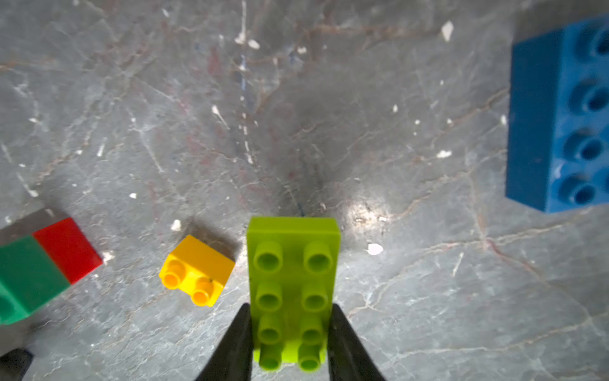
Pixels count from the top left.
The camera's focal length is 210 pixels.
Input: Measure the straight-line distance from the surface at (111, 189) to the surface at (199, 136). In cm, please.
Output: Around 6.0 centimeters, point to point.
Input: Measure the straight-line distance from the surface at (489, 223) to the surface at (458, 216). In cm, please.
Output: Around 1.6 centimeters, point to point.
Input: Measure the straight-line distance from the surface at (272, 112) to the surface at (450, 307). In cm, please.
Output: Around 14.5 centimeters, point to point.
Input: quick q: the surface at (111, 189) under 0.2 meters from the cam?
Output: yes
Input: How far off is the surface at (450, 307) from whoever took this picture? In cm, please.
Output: The camera is 12.6 centimeters from the surface at (450, 307).
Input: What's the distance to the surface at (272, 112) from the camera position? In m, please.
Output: Somewhere near 0.101 meters.
